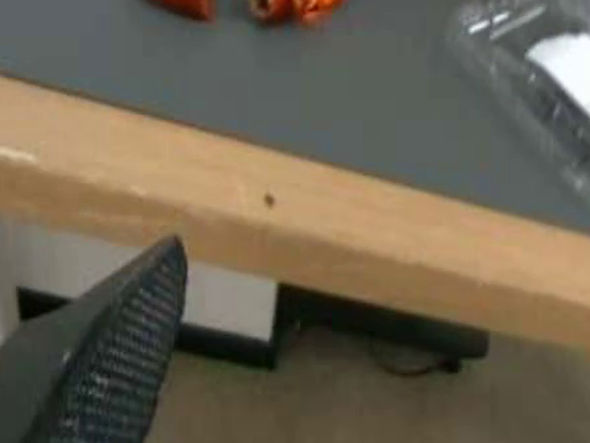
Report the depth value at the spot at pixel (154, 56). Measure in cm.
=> Somewhere near 35 cm.
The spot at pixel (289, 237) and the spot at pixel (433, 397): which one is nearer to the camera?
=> the spot at pixel (289, 237)
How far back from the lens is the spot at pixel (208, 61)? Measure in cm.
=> I'd estimate 35 cm.
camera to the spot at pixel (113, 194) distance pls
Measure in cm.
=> I'd estimate 27 cm.
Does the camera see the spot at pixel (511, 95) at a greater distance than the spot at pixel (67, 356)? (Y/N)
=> Y.
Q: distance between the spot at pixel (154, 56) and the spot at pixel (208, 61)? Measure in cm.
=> That's roughly 3 cm.
